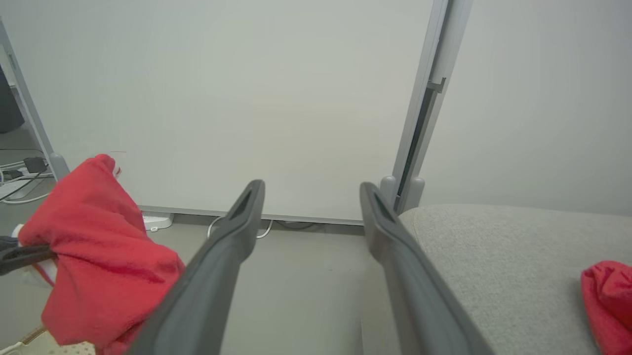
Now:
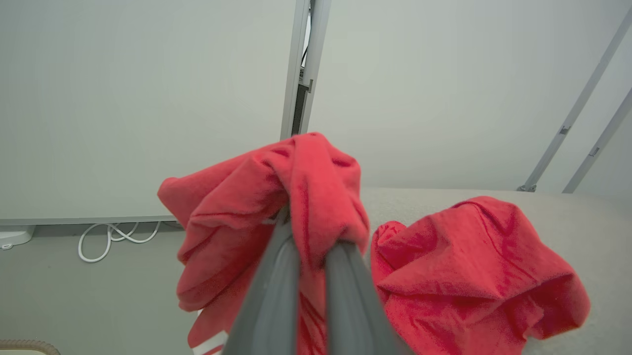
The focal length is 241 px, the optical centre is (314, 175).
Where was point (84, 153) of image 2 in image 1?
[220, 155]
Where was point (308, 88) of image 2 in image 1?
[438, 87]
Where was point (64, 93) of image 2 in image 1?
[210, 102]
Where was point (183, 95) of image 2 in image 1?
[309, 101]
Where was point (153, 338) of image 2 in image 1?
[269, 337]
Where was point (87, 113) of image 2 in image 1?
[226, 119]
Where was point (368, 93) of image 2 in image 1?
[512, 92]
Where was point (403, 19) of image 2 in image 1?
[566, 1]
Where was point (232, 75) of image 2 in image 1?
[358, 78]
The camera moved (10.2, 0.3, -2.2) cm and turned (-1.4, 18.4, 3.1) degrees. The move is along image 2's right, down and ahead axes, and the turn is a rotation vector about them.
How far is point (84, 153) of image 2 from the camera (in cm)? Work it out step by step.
Match in image 1: (220, 155)
Lens distortion: too large to triangulate
Depth by eye: about 55.4 cm
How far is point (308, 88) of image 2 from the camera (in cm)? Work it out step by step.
Match in image 1: (438, 87)
Lens distortion: small
Without the rotation = (438, 87) rotated by (1.4, -18.4, -3.1) degrees = (348, 85)
Shift in x = 348 - 308 = 40 px
Pixels from centre = 348 - 314 = 34 px
Depth = (focal length * move right - pixels from centre * move ahead) / shift = (241 * 10.2 - 34 * (-2.2)) / 40 = (2458.2 - (-74.8)) / 40 = 2533 / 40 = 63.3 cm
